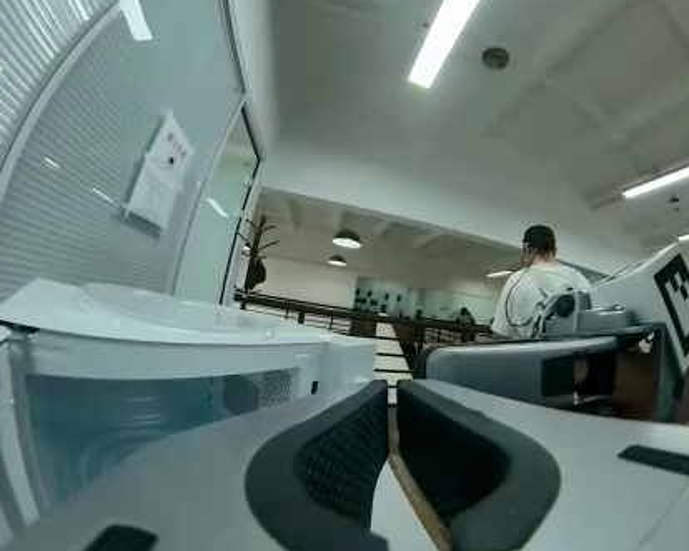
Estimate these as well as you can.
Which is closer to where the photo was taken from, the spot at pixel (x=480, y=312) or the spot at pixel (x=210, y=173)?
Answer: The spot at pixel (x=210, y=173)
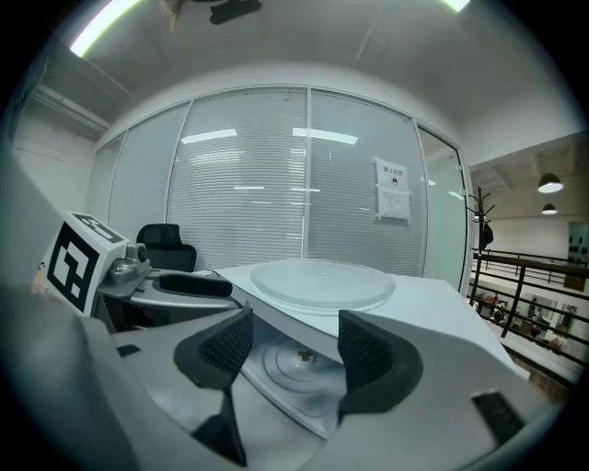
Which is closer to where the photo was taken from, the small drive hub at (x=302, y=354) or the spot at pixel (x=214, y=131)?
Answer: The small drive hub at (x=302, y=354)
